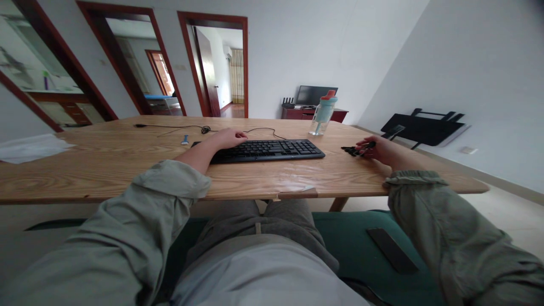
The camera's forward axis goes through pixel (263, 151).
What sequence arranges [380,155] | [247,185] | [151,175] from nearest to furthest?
[151,175]
[247,185]
[380,155]

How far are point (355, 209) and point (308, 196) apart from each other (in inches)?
36.70

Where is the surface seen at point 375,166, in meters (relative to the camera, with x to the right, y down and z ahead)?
(0.340, 0.062, 0.398)

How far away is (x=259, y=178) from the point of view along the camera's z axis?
1.042 feet

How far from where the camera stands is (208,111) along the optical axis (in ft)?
8.99

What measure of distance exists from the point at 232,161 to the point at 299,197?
0.694 feet

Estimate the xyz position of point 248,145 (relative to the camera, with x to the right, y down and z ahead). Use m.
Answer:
(-0.051, -0.027, 0.442)

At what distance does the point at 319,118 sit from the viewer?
1.917ft

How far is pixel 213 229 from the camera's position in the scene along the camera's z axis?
39.6cm

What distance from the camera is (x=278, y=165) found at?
374 millimetres

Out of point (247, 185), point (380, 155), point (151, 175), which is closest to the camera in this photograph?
point (151, 175)

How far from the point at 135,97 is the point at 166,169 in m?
3.34

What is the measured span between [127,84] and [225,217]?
3.16 metres

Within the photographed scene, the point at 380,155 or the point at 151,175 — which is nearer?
the point at 151,175

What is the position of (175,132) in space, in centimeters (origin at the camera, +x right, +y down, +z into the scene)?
(-37.4, -10.3, 56.0)

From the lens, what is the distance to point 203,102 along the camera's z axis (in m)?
2.51

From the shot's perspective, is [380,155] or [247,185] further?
[380,155]

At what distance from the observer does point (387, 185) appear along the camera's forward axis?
30.9 centimetres

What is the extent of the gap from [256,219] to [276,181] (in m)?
0.24

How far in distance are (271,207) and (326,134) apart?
51.8 cm

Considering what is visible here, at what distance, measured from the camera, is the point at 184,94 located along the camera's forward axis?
228.3 cm

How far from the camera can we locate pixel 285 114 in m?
2.40
